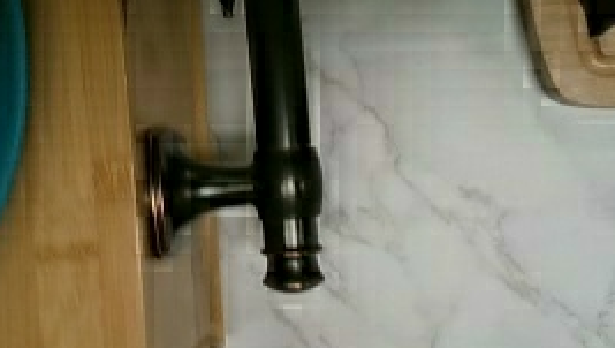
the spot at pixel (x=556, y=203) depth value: 35 centimetres.
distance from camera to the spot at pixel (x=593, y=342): 36 centimetres.
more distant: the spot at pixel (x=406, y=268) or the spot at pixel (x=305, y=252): The spot at pixel (x=406, y=268).
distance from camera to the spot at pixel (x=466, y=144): 36 centimetres.
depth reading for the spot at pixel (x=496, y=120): 35 centimetres.
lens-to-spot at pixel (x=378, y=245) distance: 36 centimetres.
